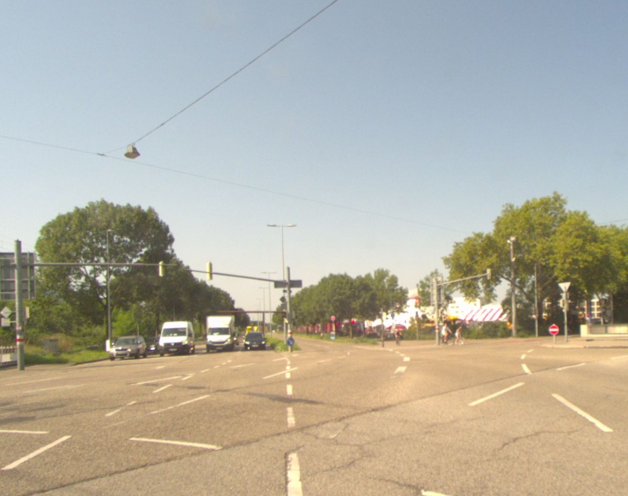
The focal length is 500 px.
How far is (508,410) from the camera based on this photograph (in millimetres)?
7860

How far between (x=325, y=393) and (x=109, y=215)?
37371mm

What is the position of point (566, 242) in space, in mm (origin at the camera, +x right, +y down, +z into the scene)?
(27639, -718, 51662)

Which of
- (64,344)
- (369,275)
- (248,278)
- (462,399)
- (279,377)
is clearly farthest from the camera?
(369,275)

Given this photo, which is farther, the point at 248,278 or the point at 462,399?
the point at 248,278

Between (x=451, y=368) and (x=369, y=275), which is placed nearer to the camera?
(x=451, y=368)

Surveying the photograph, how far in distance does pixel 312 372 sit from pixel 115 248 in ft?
107

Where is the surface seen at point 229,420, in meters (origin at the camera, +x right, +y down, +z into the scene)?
(-1.36, 2.87, 8.14)

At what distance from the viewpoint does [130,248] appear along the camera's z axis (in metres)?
43.8

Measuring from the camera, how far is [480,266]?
179 ft

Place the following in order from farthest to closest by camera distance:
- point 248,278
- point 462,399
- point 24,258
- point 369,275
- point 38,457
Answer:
point 369,275 → point 248,278 → point 24,258 → point 462,399 → point 38,457

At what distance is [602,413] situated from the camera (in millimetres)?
7376

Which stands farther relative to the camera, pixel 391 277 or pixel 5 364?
pixel 391 277

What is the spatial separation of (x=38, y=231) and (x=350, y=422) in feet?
140

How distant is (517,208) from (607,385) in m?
54.8

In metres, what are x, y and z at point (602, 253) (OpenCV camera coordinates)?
(31.25, 0.48, 50.36)

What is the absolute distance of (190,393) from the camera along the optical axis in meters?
11.6

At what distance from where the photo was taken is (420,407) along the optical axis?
8482 mm

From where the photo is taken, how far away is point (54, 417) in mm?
9549

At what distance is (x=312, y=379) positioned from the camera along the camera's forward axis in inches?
514

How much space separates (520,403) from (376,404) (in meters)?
2.68

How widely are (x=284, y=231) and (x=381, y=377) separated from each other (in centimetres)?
2999

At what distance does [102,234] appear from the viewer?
4356 cm
